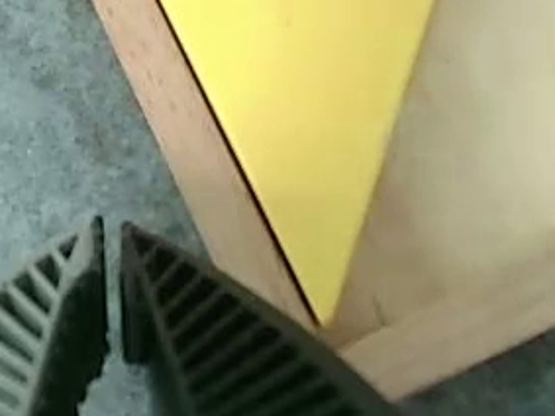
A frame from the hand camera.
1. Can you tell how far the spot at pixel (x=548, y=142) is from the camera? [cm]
13.9 cm.
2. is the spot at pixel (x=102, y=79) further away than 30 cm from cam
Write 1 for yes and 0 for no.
0
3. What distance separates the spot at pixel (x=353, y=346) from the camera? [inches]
5.2 in.
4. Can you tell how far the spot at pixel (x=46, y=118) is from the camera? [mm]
141 mm.
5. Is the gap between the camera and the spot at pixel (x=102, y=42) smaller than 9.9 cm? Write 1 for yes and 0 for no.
0
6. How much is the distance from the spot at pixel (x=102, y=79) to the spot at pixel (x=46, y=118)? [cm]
1.1 cm.
